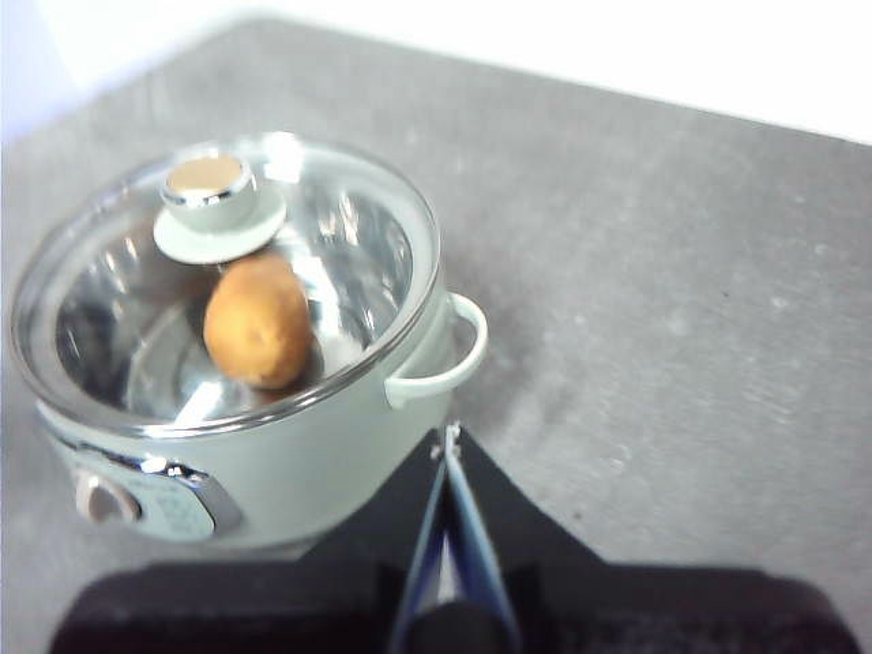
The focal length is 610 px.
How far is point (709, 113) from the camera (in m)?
0.689
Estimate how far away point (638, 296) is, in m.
0.508
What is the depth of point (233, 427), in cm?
28.2
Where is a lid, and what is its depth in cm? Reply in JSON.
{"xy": [106, 314], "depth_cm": 38.9}
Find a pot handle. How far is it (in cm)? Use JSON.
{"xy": [401, 388], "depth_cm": 31.2}
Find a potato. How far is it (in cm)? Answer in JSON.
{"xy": [259, 326], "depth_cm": 37.2}
